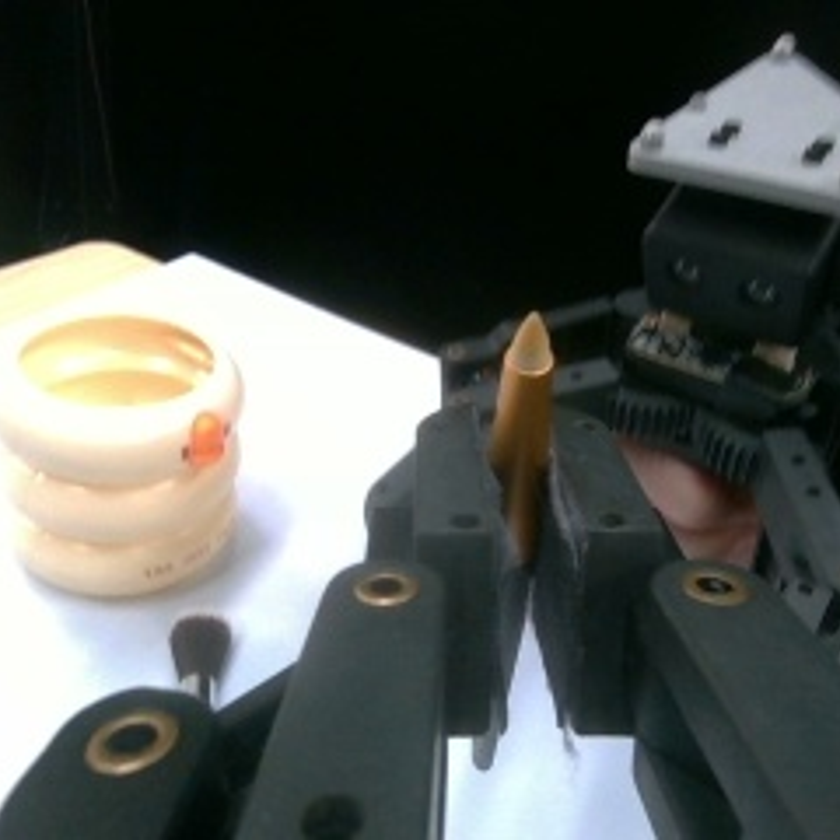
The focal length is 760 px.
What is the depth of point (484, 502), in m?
0.08
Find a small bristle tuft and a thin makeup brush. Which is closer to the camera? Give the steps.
Small bristle tuft: at (201, 649), depth ~ 30.8 cm
Thin makeup brush: at (519, 435), depth ~ 9.1 cm
Compare the depths: 9.1 < 30.8
Closer to the camera: thin makeup brush
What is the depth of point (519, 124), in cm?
92.4
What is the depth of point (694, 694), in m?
0.06
